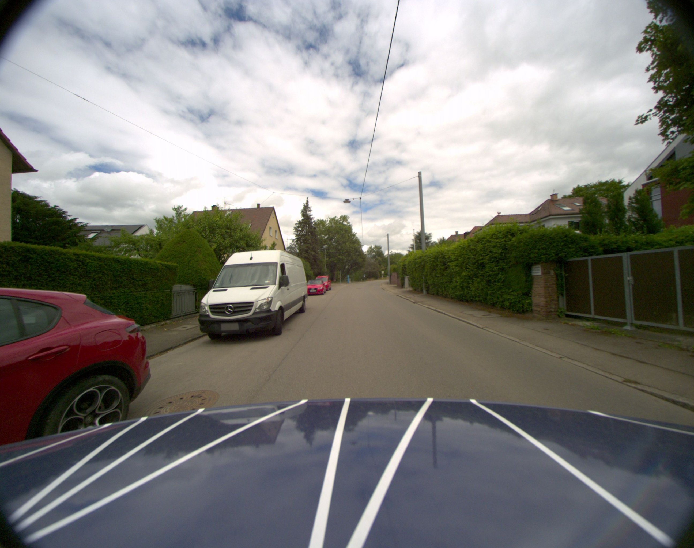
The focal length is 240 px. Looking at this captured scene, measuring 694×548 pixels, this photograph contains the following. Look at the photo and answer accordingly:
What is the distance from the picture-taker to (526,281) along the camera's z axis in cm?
764

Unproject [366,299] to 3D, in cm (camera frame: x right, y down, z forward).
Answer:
(127, 165, 1731)

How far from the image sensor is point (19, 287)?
4599 mm

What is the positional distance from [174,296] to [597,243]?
551 inches

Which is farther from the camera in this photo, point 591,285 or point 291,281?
point 291,281

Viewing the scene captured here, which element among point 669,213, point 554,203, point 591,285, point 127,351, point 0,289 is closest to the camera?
point 127,351

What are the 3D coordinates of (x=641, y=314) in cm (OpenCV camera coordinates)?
(627, 80, 520)

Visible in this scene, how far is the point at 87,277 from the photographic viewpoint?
5736 mm

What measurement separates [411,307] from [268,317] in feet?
30.1

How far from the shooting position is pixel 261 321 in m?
5.99

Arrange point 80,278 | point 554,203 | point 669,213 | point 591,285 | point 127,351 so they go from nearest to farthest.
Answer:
1. point 127,351
2. point 80,278
3. point 591,285
4. point 669,213
5. point 554,203

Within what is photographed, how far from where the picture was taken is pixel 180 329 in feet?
26.9

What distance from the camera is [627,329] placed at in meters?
5.48

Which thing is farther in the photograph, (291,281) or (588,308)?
(291,281)

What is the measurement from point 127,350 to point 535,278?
9456 mm

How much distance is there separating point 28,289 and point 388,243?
42.2 m

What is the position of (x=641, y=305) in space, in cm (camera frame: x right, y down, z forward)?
(627, 61, 521)

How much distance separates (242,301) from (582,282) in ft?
29.3

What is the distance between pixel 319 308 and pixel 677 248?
43.5 ft

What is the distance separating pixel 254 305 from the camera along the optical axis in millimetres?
5955

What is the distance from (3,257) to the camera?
172 inches

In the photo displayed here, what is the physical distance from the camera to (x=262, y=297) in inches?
249

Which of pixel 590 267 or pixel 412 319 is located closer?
pixel 590 267
